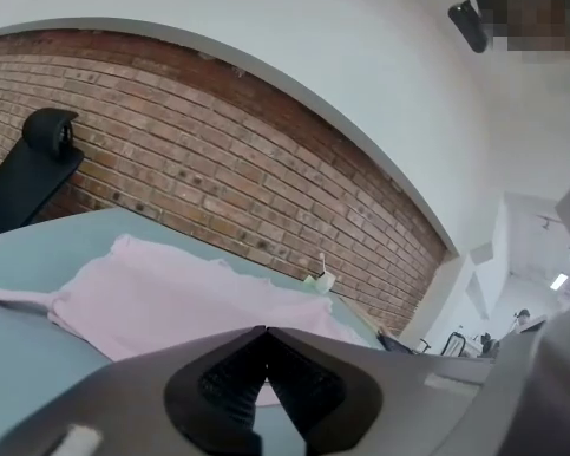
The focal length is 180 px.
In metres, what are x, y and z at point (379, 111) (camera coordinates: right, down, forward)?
(0.405, -0.491, 0.654)

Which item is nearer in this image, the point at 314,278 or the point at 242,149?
the point at 242,149

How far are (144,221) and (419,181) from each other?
1.234 metres

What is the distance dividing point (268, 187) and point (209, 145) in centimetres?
27.6

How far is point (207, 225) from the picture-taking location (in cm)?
64.0

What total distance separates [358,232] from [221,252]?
67.4cm

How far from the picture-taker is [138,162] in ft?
1.680

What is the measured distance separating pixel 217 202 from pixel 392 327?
1.572 meters

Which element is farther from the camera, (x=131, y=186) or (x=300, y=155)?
(x=300, y=155)

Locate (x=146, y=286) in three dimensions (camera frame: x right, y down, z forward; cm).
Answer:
(-22.1, 9.2, 22.6)

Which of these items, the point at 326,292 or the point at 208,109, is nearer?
the point at 208,109

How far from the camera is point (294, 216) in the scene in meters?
0.761

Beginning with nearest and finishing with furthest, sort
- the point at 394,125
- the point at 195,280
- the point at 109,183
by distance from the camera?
the point at 195,280
the point at 109,183
the point at 394,125

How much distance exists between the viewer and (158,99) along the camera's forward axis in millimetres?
497

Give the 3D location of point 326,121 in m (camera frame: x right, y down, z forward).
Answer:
(0.190, -0.475, 0.737)

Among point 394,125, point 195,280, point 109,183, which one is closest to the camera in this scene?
point 195,280

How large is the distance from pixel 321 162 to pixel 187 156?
0.547m

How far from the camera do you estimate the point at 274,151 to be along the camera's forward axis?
685 millimetres

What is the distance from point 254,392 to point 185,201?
660 mm

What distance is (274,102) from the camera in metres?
0.649

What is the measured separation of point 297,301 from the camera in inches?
17.25

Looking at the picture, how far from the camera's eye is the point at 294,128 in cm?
69.6

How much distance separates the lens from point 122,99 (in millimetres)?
440
